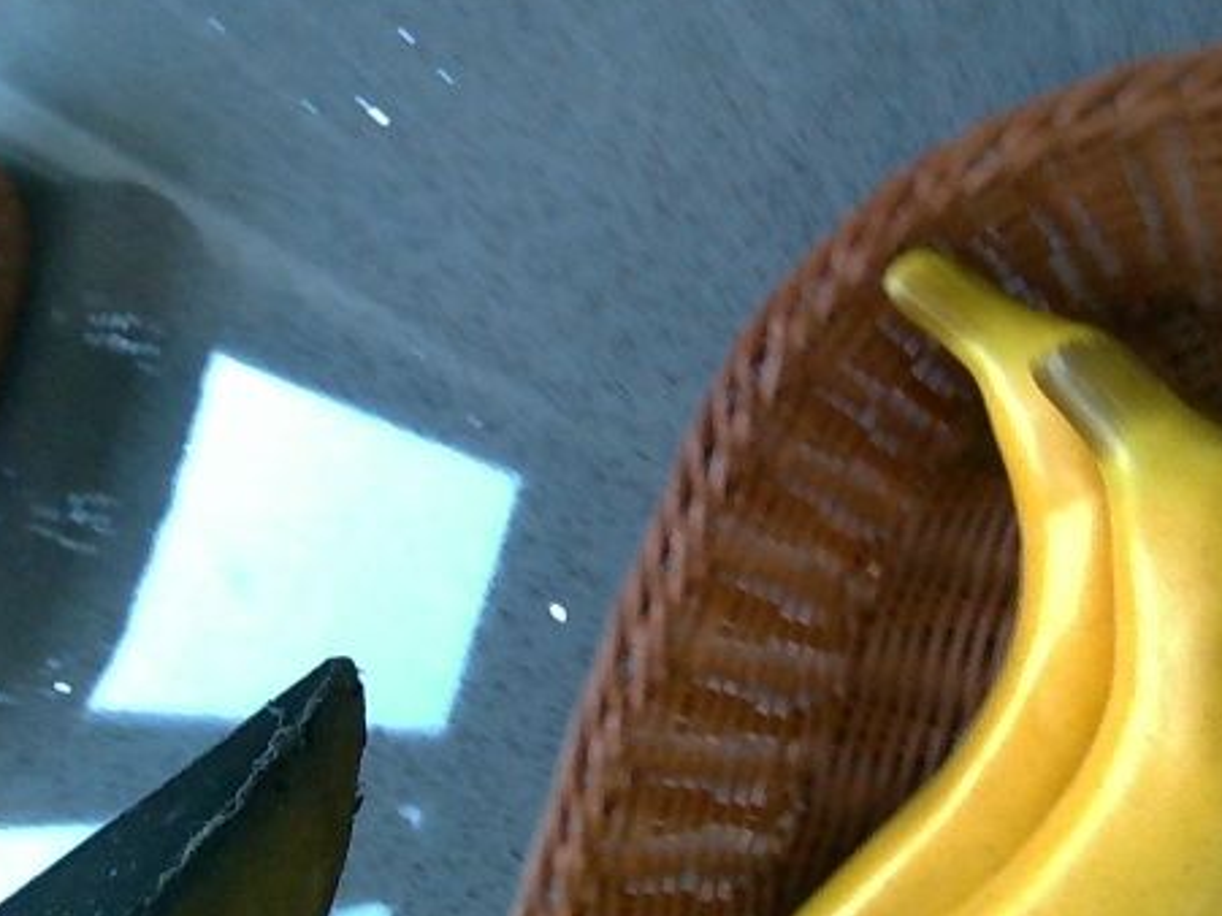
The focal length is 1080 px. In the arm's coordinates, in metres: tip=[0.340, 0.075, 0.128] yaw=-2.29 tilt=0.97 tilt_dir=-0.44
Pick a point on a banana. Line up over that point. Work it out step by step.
Banana: at (1022, 746)
Going straight down, the gripper lands at: (997, 801)
Offset right in the picture: about 0.006 m
Offset up in the picture: about 0.010 m
Picture right, in the arm's axes = (cos(yaw), sin(yaw)) = (cos(-2.29), sin(-2.29)) = (-0.659, -0.752)
Picture up, in the arm's axes = (-sin(yaw), cos(yaw)) = (0.752, -0.659)
Move = offset right * picture right + offset up * picture up = 0.006 * (-0.659, -0.752) + 0.010 * (0.752, -0.659) = (0.004, -0.011) m
Goal = tip + move = (0.340, 0.075) + (0.004, -0.011) = (0.344, 0.064) m
Length of the move = sqrt(0.004^2 + (-0.011)^2) = 0.012 m
Lined up before the move (within 0.02 m)? 0.012 < 0.02, so yes
